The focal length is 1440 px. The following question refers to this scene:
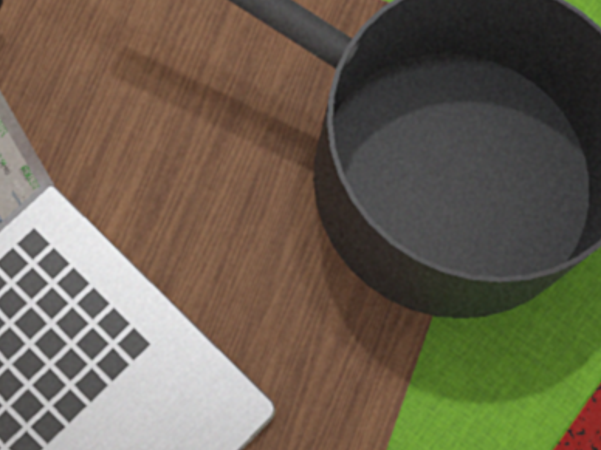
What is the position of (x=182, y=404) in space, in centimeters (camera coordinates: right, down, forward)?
(-7.6, 11.6, 92.5)

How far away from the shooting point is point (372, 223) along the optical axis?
0.863 meters

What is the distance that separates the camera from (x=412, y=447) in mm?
946

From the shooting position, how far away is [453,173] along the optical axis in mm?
995

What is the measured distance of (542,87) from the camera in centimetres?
101.5

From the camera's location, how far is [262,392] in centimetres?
93.4

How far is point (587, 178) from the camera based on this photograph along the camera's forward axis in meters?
1.003

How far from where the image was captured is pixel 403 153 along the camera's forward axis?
99.6 cm

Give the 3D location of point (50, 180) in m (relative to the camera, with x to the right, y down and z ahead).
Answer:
(-0.167, -0.030, 0.953)

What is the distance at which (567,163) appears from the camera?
1.005 meters

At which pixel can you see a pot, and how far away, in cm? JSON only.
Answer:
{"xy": [453, 130], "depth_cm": 100.4}
